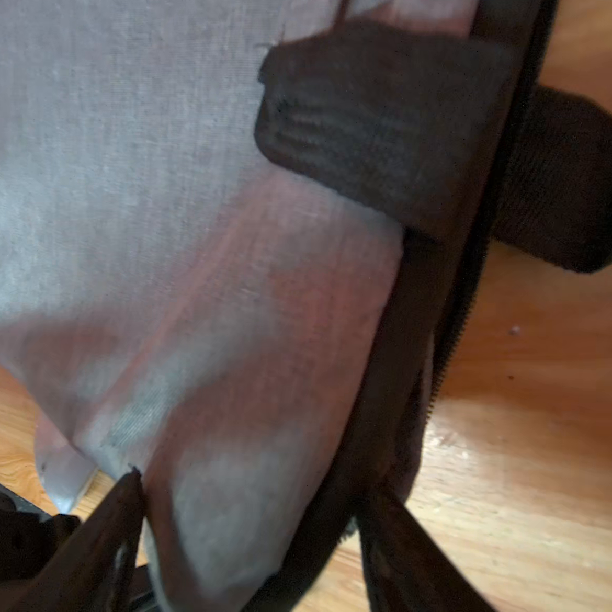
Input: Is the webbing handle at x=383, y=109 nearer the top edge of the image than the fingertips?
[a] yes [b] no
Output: a
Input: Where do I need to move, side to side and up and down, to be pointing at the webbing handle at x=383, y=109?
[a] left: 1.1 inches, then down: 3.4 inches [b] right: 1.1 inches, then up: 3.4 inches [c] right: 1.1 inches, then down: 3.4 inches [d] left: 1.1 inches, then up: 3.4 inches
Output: b
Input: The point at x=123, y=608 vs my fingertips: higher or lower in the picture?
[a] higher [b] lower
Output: b
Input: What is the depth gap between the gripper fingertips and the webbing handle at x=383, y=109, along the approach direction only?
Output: 1.0 inches.
